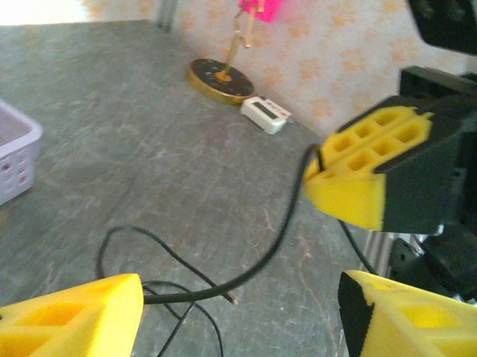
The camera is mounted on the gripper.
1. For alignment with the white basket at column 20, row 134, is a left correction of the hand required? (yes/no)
Yes.
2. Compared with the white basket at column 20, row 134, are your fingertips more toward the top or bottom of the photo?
Bottom.
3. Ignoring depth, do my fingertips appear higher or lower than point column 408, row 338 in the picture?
Higher.
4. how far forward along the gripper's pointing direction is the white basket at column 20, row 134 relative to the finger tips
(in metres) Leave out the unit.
0.20
